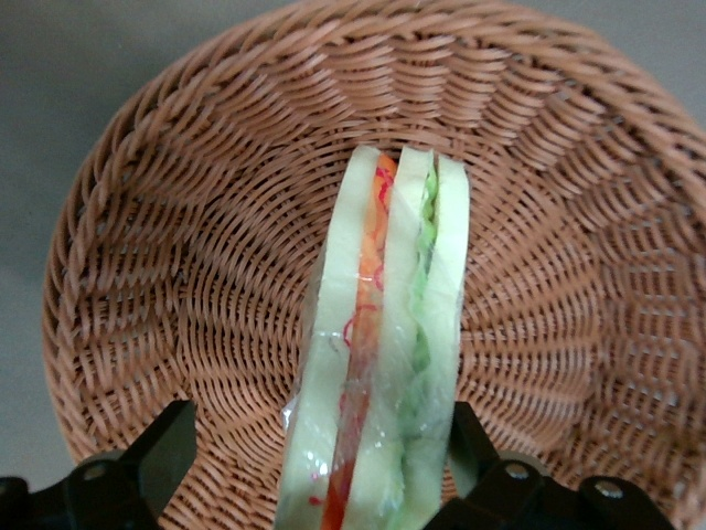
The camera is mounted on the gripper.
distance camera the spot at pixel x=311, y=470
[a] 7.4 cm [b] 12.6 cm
b
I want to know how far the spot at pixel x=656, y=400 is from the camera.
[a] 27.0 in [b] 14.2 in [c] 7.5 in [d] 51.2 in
c
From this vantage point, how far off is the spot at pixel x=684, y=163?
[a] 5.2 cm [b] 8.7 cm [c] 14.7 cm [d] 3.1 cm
c
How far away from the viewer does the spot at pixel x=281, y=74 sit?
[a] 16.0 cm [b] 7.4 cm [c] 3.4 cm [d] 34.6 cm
a
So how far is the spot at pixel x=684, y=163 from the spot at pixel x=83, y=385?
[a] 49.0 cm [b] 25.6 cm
b
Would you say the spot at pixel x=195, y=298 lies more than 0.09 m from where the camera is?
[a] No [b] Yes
b
